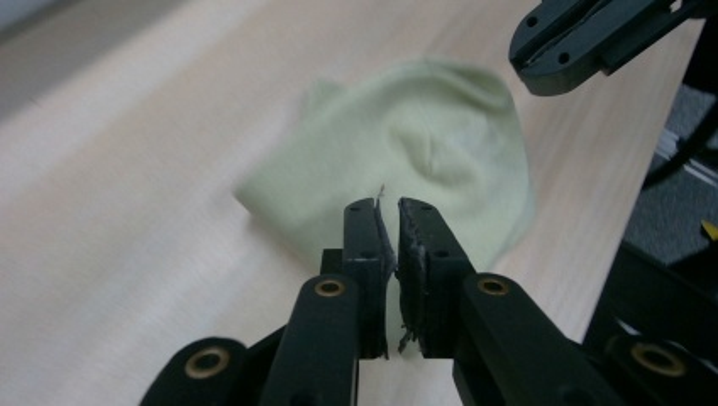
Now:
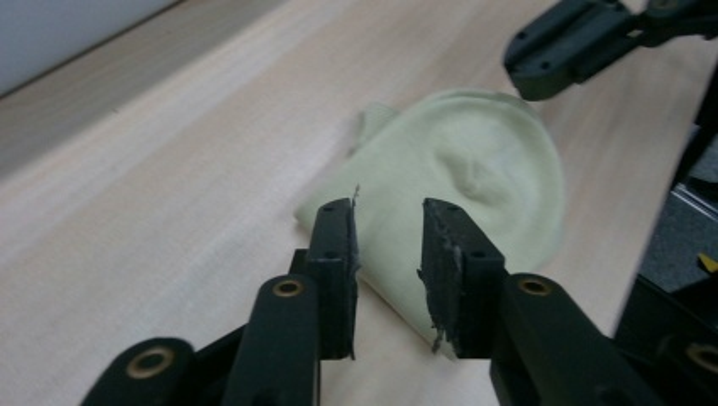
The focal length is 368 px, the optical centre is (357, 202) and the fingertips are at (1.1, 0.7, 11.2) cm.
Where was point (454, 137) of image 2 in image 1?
[411, 114]
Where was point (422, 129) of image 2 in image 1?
[377, 106]
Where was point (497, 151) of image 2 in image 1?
[458, 128]
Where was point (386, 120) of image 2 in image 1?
[338, 97]
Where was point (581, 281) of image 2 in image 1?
[557, 261]
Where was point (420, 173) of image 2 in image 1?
[374, 153]
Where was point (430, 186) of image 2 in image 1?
[386, 168]
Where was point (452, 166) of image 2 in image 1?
[409, 145]
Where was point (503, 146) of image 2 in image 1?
[466, 122]
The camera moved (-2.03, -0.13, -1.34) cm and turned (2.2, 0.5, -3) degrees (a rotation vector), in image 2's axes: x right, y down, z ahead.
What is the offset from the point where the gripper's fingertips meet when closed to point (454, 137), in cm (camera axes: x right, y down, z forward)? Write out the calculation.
In image 1: (411, 114)
Lens distortion: small
With the camera's turn undone = (411, 114) rotated by (-2.2, -0.5, 3) degrees = (411, 132)
Disparity in x = 411 - 454 = -43 px
Pixels from centre = 411 - 357 = 54 px
Depth = (focal length · move right - pixels from centre · move ahead) / disparity = (368 · (-2.03) - 54 · (-1.34)) / (-43) = (-747.04 - (-72.36)) / (-43) = -674.68 / (-43) = 15.7 cm
Right of the camera = (x - centre x) · depth / focal length = (454 - 357) · 15.7 / 368 = 4.1 cm
Down from the camera = (y - centre y) · depth / focal length = (137 - 202) · 15.7 / 368 = -2.8 cm
From the fingertips = (right, down, depth) - fingertips = (4.1, -2.8, 15.7) - (1.1, 0.7, 11.2) = (3.0, -3.5, 4.5) cm
Between the fingers? no
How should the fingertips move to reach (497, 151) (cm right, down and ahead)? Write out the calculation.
In image 1: (458, 128)
Lens distortion: small
With the camera's turn undone = (458, 128) rotated by (-2.2, -0.5, 3) degrees = (457, 148)
Disparity in x = 457 - 497 = -40 px
Pixels from centre = 457 - 357 = 100 px
Depth = (focal length · move right - pixels from centre · move ahead) / disparity = (368 · (-2.03) - 100 · (-1.34)) / (-40) = (-747.04 - (-134)) / (-40) = -613.04 / (-40) = 15.3 cm
Right of the camera = (x - centre x) · depth / focal length = (497 - 357) · 15.3 / 368 = 5.8 cm
Down from the camera = (y - centre y) · depth / focal length = (151 - 202) · 15.3 / 368 = -2.1 cm
From the fingertips = (right, down, depth) - fingertips = (5.8, -2.1, 15.3) - (1.1, 0.7, 11.2) = (4.7, -2.8, 4.1) cm
Between the fingers? no
